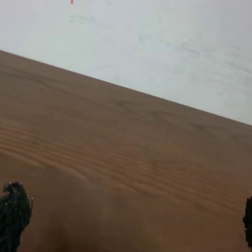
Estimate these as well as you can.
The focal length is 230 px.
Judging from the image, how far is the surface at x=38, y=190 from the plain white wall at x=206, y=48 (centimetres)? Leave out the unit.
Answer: 47.2
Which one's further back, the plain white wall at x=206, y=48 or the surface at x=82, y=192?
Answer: plain white wall at x=206, y=48
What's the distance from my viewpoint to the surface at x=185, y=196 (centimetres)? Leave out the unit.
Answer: 33.7
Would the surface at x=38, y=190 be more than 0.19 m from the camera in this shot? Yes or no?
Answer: yes
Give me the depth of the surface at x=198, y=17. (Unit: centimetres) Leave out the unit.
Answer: 50.4
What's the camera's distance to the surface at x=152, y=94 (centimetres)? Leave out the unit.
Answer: 61.0
